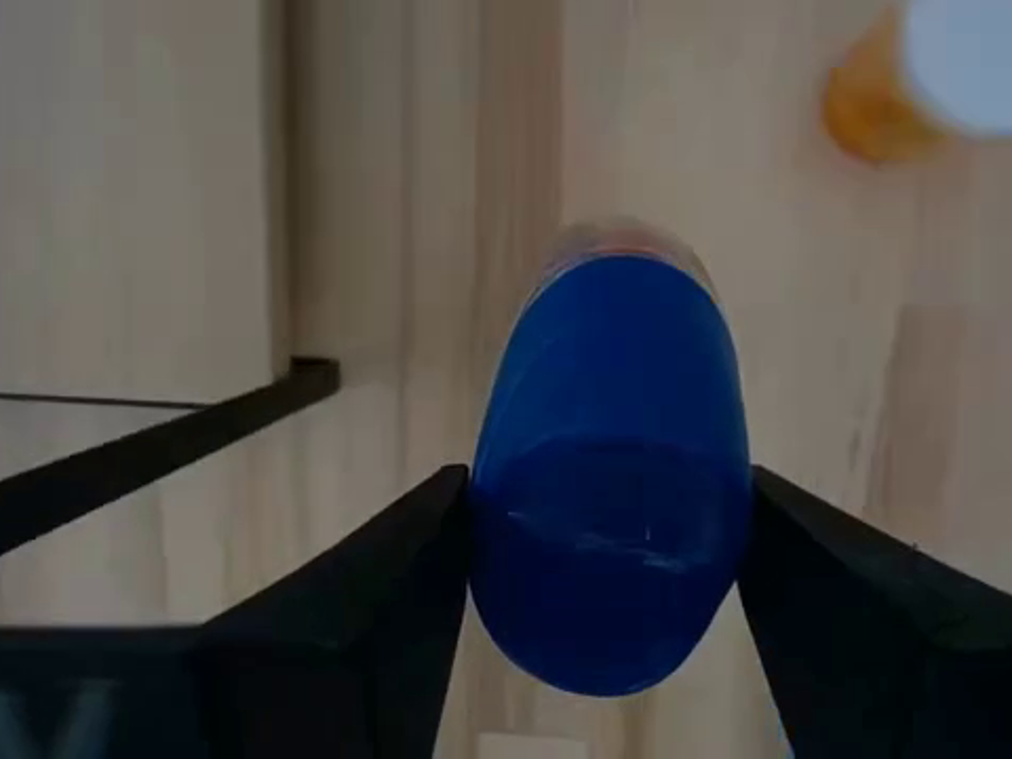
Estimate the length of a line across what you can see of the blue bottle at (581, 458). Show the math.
True span ≈ 3.6 cm
Endpoints: (475, 458), (747, 458)
Apparent span = 747 − 475 = 272 px
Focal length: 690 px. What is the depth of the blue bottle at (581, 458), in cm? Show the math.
Depth = focal length × true span ÷ apparent span = 690 × 3.6 ÷ 272 = 9.1 cm
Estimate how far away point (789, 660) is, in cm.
8.6
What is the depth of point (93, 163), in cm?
18.3
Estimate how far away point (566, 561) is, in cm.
8.8
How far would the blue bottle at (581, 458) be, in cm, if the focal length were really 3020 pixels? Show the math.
Depth = focal length × true span ÷ apparent span = 3020 × 3.6 ÷ 272 = 40.0 cm
